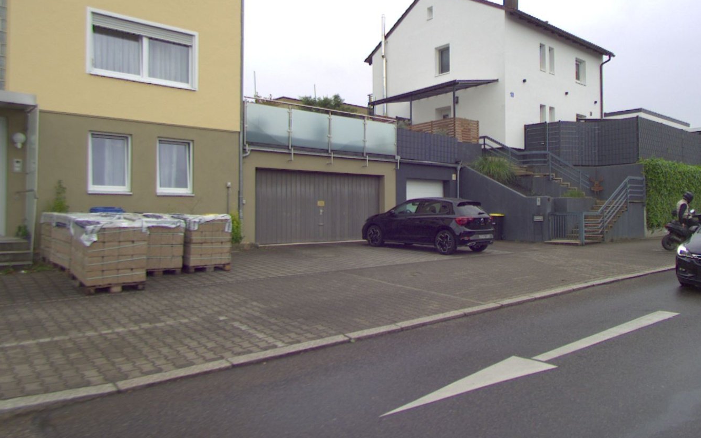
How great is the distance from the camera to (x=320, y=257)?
12187 millimetres

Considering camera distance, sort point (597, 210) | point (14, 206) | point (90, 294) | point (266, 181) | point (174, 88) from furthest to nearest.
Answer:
point (597, 210)
point (266, 181)
point (174, 88)
point (14, 206)
point (90, 294)

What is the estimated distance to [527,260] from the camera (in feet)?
40.2

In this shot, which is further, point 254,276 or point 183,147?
point 183,147

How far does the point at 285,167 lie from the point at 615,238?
11.7m

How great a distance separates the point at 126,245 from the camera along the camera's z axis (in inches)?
315

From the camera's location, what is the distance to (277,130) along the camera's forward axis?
49.9 ft

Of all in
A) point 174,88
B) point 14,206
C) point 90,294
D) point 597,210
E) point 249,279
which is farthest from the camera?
point 597,210

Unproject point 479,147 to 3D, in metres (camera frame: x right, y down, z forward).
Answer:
(5.40, -2.84, 21.41)

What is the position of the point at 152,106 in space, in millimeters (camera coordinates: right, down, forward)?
(-4825, -2655, 12978)

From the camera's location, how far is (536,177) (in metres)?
19.8

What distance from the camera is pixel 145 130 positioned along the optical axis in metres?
12.9

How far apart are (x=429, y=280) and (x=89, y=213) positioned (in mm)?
6263

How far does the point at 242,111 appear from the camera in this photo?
14.5m

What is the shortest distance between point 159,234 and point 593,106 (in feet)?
80.7

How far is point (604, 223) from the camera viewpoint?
1867 cm

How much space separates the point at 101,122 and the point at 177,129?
1.73m

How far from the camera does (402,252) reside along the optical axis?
13.4 metres

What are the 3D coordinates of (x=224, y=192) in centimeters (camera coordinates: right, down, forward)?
(-334, -70, 1419)

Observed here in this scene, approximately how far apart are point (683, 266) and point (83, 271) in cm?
993

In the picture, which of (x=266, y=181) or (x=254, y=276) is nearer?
(x=254, y=276)

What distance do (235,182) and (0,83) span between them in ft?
18.1

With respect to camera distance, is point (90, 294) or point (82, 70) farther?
point (82, 70)
